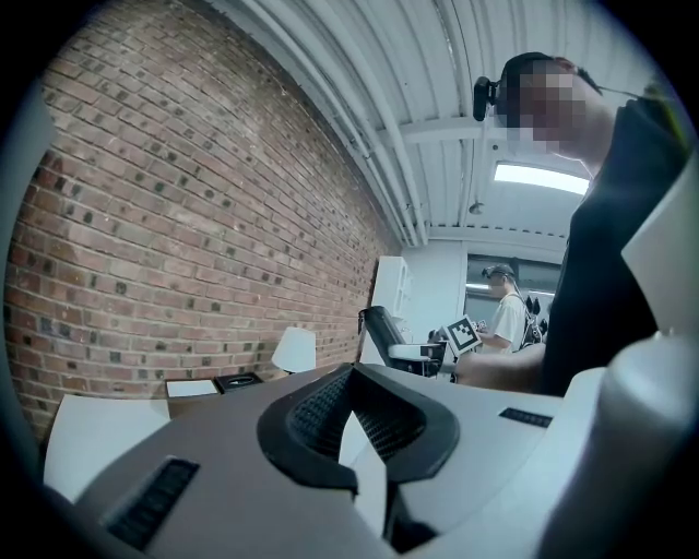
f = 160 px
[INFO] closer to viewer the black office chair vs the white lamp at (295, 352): the black office chair
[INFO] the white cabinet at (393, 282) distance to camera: 175.5cm
